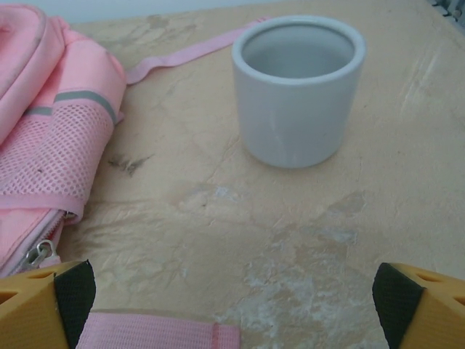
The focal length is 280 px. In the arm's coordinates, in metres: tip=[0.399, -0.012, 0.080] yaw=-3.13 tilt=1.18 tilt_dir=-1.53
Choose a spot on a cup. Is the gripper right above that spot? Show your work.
Cup: pixel (298, 87)
Where the gripper would land: (248, 328)
Gap right in the image: about 0.033 m
Gap up in the image: about 0.091 m
Image right, in the arm's axes = (cos(yaw), sin(yaw)) = (cos(-3.13), sin(-3.13)) = (-1.000, -0.012)
Image up, in the arm's axes = (-sin(yaw), cos(yaw)) = (0.012, -1.000)
Move = gap right * image right + gap up * image up = 0.033 * (-1.000, -0.012) + 0.091 * (0.012, -1.000) = (-0.032, -0.091) m
Goal = tip + move = (0.399, -0.012) + (-0.032, -0.091) = (0.367, -0.103) m
Distance to move = sqrt((-0.032)^2 + (-0.091)^2) = 0.096 m
Lined up (within 0.02 m)? 0.096 >= 0.02, so no
